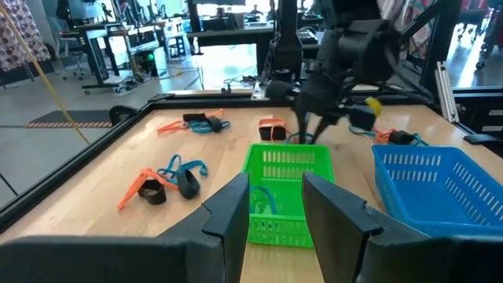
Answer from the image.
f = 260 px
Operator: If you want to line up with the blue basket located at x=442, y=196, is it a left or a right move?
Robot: Right.
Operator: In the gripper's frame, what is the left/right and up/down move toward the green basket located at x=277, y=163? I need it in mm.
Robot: 24 mm right; 105 mm down.
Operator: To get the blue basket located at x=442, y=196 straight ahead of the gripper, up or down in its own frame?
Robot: Down.
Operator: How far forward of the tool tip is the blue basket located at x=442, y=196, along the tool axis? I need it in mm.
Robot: 200 mm.
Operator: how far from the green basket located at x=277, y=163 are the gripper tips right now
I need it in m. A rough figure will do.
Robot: 0.28 m.
